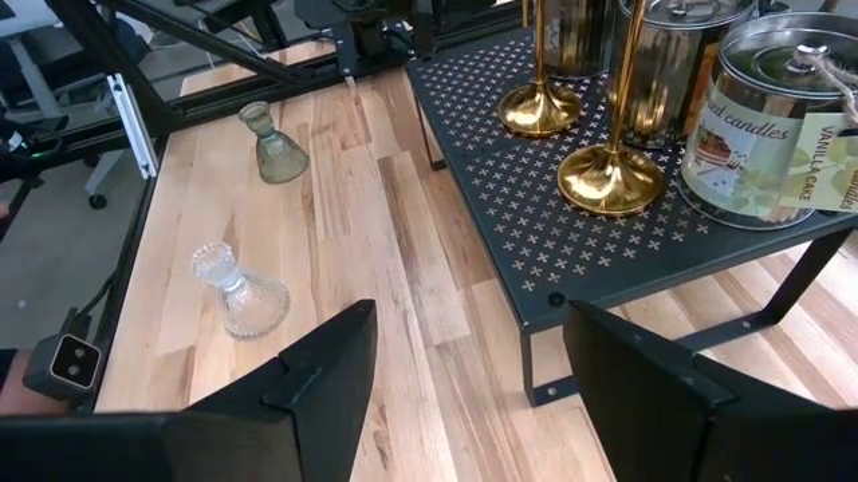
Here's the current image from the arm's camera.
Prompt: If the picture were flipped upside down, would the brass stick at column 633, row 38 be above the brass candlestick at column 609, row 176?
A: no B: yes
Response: A

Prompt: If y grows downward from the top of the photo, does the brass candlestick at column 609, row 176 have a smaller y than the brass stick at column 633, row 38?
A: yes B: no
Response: B

